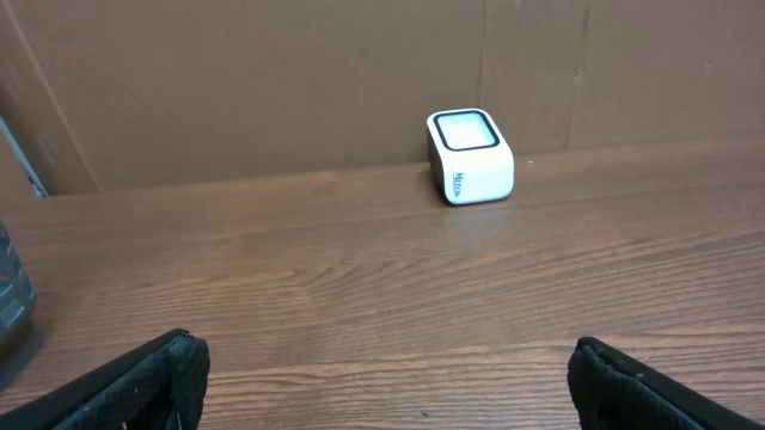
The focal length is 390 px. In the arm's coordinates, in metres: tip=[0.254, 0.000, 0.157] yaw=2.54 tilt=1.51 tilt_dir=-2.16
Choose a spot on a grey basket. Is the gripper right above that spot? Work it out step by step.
Grey basket: at (17, 292)
Where the gripper would land: below the picture
Offset right in the picture ~ -0.298 m
Offset up in the picture ~ 0.166 m
Picture right, in the arm's axes = (cos(yaw), sin(yaw)) = (cos(2.54), sin(2.54)) = (-0.824, 0.566)
Picture up, in the arm's axes = (-sin(yaw), cos(yaw)) = (-0.566, -0.824)
Move = offset right * picture right + offset up * picture up = -0.298 * (-0.824, 0.566) + 0.166 * (-0.566, -0.824) = (0.152, -0.305) m
Target = tip + move = (0.254, 0.000) + (0.152, -0.305) = (0.406, -0.305) m
Length of the move = sqrt(0.152**2 + (-0.305)**2) = 0.341 m
Lined up (within 0.02 m)? 0.341 >= 0.02, so no
